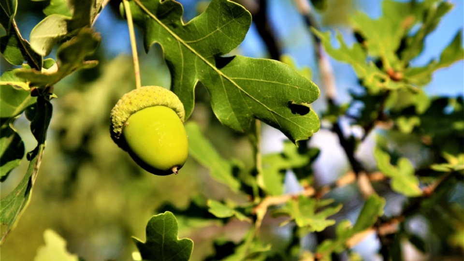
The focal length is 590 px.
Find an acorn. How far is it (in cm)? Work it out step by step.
Location: (151, 129)
Edges: (132, 91), (174, 173)
Size in the image = √((174 − 132)² + (173 − 91)²) = 92 px
True size ≈ 2.7 cm
Depth = focal length × true size / size in the image = 590 × 2.7 / 92 = 17.3 cm
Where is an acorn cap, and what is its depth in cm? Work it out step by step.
Location: (138, 104)
Edges: (109, 124), (173, 93)
Size in the image = √((173 − 109)² + (124 − 93)²) = 71 px
True size ≈ 2.1 cm
Depth = focal length × true size / size in the image = 590 × 2.1 / 71 = 17.5 cm
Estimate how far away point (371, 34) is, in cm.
25.1
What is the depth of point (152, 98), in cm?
17.5
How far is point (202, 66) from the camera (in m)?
0.182
